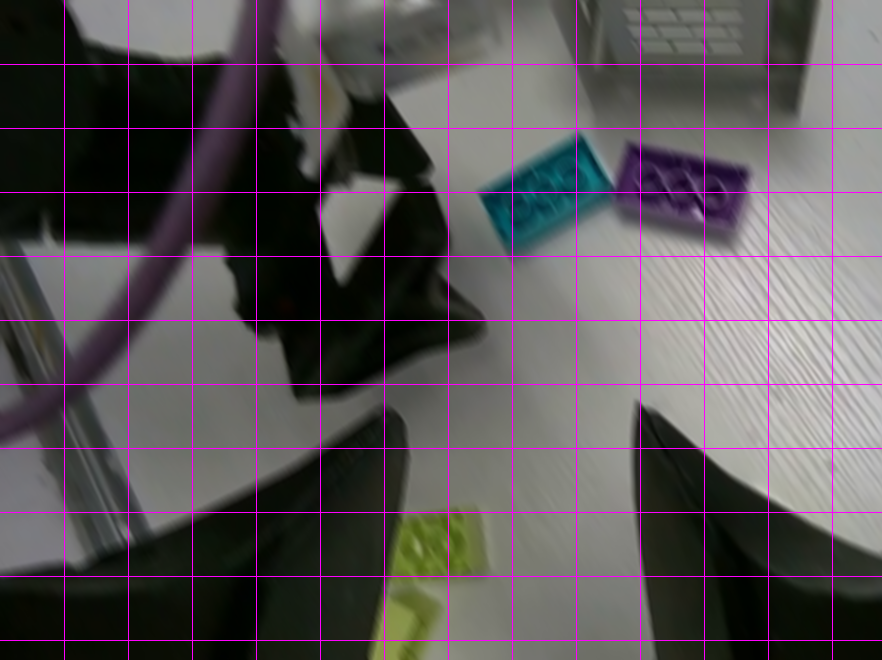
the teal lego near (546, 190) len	0.065 metres.
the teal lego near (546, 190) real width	0.038 metres.
